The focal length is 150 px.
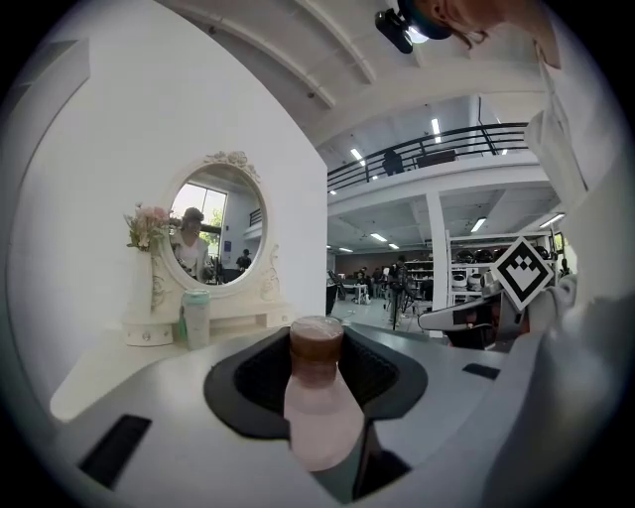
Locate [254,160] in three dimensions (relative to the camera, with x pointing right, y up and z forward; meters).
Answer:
(-0.338, 0.518, 0.712)

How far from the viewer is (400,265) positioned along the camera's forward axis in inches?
102.69

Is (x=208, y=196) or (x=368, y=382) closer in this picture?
(x=368, y=382)

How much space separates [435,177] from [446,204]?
0.963 metres

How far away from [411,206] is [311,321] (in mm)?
3513

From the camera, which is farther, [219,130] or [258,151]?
[258,151]

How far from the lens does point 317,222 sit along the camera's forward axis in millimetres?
1144

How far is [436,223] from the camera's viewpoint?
6.439 ft

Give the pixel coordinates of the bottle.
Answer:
[319,412]

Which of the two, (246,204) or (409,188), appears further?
(409,188)

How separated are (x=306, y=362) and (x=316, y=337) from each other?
0.80 inches

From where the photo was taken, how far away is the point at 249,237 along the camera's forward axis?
0.741 meters

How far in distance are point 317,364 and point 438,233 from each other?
8.784 ft

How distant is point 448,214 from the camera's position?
2.889m

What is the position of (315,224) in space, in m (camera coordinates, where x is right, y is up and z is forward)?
(-0.007, 0.223, 1.123)

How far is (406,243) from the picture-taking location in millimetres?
5222

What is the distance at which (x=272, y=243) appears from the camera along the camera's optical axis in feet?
2.582

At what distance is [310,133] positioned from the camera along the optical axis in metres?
4.242
